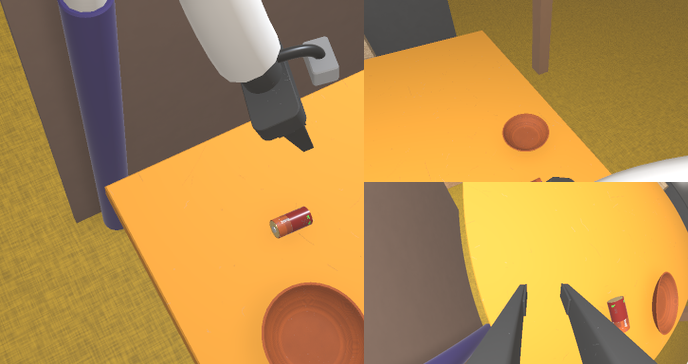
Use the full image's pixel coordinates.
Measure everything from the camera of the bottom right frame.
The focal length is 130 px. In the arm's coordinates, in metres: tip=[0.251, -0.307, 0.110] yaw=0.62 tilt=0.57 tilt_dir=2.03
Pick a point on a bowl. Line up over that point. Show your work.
Bowl: at (664, 303)
Where the gripper would land: (538, 292)
Gap right in the picture ~ 0.293 m
Gap up in the picture ~ -0.054 m
Picture right, in the arm's axes = (cos(yaw), sin(yaw)) = (cos(0.62), sin(0.62)) = (0.814, 0.581)
Picture up, in the arm's axes = (-sin(yaw), cos(yaw)) = (-0.581, 0.814)
Move = gap right * picture right + gap up * picture up = 0.293 * (0.814, 0.581) + (-0.054) * (-0.581, 0.814) = (0.270, 0.126) m
Goal = tip + move = (0.251, -0.307) + (0.270, 0.126) = (0.521, -0.181) m
Distance to move = sqrt(0.270**2 + 0.126**2) = 0.298 m
Lined up already (within 0.02 m)? 0.298 >= 0.02, so no
